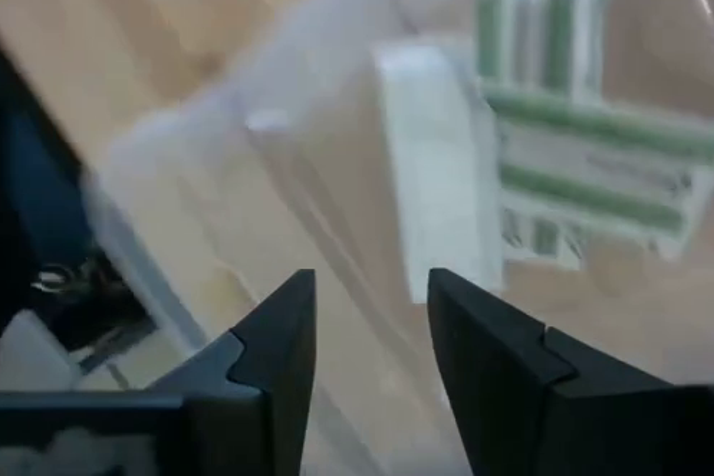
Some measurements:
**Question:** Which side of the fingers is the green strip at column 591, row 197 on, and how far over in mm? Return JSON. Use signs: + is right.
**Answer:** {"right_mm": 67}

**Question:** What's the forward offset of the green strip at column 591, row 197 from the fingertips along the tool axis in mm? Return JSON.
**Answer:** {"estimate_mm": 40}

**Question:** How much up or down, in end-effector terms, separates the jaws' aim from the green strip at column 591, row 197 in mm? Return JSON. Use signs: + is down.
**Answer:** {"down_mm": -10}

